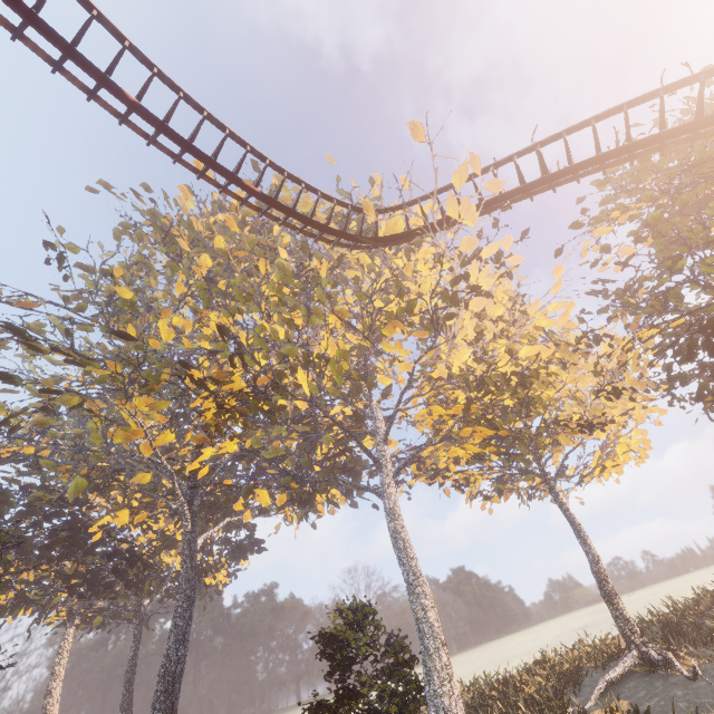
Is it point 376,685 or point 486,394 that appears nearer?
point 376,685

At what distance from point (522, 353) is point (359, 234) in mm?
10669

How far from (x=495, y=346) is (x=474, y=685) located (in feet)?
62.0

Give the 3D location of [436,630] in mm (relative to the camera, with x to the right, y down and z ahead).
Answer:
(3224, 11070, 14430)

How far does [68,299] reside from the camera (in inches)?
660

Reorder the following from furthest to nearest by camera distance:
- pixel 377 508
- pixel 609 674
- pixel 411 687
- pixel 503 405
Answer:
pixel 377 508
pixel 503 405
pixel 609 674
pixel 411 687

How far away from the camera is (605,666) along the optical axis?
17125 millimetres

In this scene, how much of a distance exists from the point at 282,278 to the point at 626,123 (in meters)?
14.4

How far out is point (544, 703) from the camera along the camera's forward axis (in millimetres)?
16156

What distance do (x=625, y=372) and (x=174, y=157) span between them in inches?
869

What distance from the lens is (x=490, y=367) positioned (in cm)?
2075

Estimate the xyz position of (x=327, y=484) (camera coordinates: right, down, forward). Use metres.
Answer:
(-2.23, 9.62, 26.88)

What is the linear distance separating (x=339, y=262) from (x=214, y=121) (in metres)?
10.00

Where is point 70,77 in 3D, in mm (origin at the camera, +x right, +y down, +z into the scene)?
(-9005, -8794, 11234)

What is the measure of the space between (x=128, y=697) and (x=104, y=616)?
9285 millimetres

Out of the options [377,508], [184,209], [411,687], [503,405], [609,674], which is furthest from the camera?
[184,209]

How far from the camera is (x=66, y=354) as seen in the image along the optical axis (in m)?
15.2

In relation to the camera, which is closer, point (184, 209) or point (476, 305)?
point (476, 305)

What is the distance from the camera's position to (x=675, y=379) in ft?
51.3

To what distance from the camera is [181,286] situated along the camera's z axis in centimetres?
1627

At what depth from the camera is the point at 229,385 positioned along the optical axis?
714 inches

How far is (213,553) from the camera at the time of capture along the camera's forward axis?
31.4m

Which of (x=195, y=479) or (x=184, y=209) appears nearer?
(x=195, y=479)
